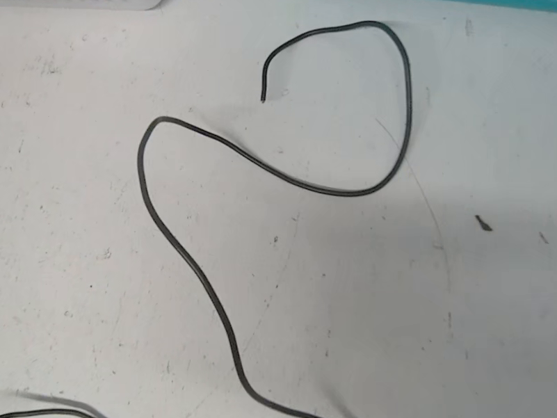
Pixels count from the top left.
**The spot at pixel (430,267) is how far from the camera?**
228 mm

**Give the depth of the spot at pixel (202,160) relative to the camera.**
267 mm

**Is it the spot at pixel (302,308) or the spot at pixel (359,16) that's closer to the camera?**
the spot at pixel (302,308)

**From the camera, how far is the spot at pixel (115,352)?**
240 mm

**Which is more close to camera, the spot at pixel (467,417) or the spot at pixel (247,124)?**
the spot at pixel (467,417)

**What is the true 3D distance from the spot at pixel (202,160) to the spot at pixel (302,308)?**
97 mm

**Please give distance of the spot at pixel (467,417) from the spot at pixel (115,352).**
166 mm

